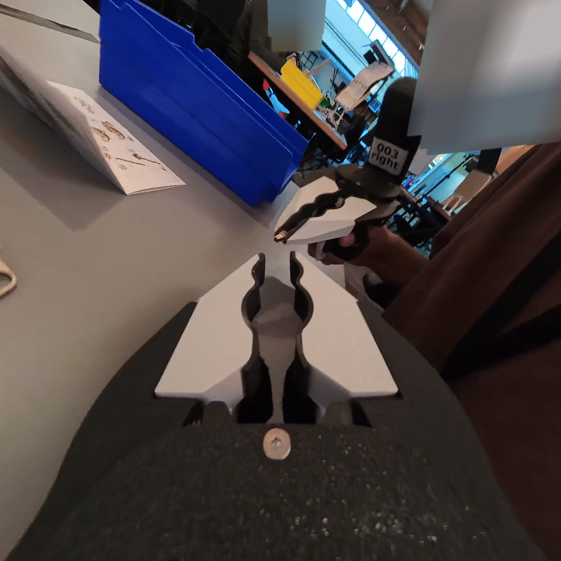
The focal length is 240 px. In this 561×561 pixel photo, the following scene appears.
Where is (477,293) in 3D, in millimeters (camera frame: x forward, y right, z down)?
(221, 185, 12)

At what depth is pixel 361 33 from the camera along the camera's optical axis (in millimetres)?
4714

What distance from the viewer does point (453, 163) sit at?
3248mm

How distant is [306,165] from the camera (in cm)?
350.5

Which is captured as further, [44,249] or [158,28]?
[158,28]

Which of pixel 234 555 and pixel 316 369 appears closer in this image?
pixel 234 555

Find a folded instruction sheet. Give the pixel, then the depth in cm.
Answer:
(121,145), 26.7 cm

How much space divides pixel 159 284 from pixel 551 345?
284mm

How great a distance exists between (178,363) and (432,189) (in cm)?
385.2

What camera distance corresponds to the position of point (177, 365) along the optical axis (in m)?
0.071

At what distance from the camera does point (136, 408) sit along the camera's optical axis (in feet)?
0.196

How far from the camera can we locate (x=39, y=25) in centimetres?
32.1

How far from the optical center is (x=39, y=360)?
122 millimetres

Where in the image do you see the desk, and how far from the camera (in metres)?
(121, 273), 0.178 metres

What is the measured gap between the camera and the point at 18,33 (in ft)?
0.926

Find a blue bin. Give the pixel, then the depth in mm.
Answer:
(194, 121), 320 mm

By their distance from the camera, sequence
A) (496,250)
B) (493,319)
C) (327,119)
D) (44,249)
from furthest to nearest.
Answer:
(327,119)
(496,250)
(493,319)
(44,249)

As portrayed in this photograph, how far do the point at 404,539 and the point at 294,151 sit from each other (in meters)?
0.551

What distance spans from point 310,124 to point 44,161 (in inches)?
64.58

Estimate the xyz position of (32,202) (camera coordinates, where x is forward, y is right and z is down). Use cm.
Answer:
(17.0, -17.9, -5.6)
